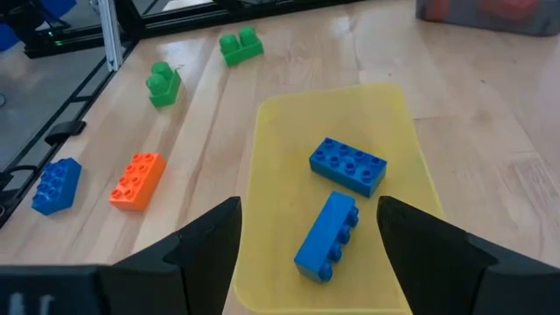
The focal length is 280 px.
1. Give your best guess for how wide the orange brick near (131,193) is.
Options: 6.2 cm | 3.6 cm
3.6 cm
2. Give your best guess for how wide the blue block near (319,253) is.
Options: 2.5 cm | 5.4 cm | 1.2 cm | 0.5 cm
2.5 cm
3. The blue block near (319,253) or the orange brick near (131,193), farther from camera?
Options: the blue block | the orange brick
the orange brick
